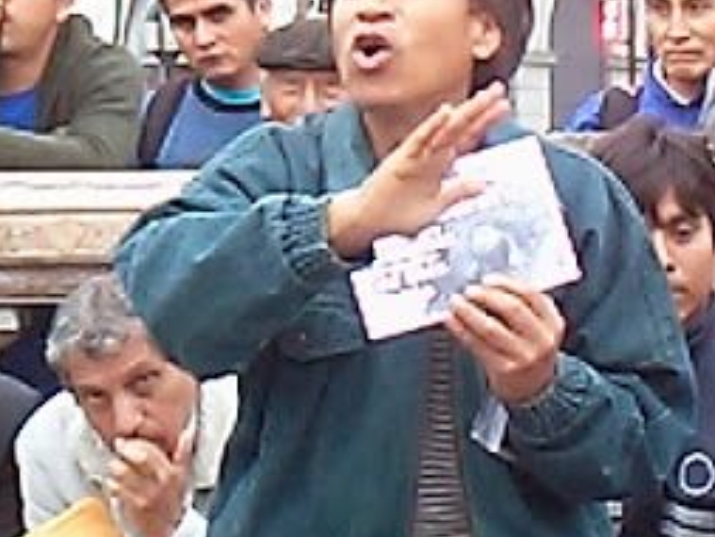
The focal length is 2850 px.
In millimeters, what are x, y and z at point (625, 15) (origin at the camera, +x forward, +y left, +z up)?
(32661, -3072, 2901)

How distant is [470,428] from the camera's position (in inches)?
145

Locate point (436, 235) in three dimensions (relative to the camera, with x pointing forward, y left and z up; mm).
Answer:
(3479, -96, 40)

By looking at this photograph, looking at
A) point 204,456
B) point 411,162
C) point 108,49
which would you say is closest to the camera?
point 411,162

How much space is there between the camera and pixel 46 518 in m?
4.69

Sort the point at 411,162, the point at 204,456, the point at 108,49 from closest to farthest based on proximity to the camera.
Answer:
the point at 411,162 < the point at 204,456 < the point at 108,49

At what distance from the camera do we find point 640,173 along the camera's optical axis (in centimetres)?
473

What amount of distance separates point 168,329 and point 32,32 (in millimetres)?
2827

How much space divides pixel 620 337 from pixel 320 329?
1.35ft

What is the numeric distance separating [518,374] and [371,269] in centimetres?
22

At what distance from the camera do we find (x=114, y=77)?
6.20 m

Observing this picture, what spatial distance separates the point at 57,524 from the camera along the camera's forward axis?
179 inches

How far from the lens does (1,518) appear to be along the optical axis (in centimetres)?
486

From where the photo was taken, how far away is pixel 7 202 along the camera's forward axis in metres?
4.98

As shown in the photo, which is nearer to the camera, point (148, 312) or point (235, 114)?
point (148, 312)

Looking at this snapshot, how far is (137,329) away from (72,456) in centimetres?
34

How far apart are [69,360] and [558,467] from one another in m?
1.17

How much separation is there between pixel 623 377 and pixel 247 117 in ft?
9.41

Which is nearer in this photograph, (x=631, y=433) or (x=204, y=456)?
(x=631, y=433)

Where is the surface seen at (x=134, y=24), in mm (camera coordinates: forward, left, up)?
(34607, 2665, 2927)

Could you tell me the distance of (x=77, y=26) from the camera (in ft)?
20.8

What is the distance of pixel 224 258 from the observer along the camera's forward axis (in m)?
3.49

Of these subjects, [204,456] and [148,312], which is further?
[204,456]
